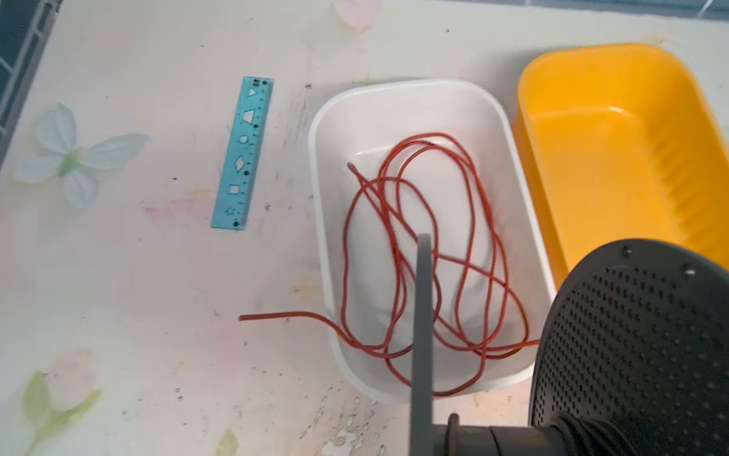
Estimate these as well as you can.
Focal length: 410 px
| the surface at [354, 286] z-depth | 35.9cm |
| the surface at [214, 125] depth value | 44.8cm |
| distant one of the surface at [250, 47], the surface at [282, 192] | The surface at [250, 47] |
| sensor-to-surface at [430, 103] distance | 38.5cm |
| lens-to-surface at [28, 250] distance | 40.2cm |
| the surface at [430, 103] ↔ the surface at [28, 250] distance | 37.2cm |
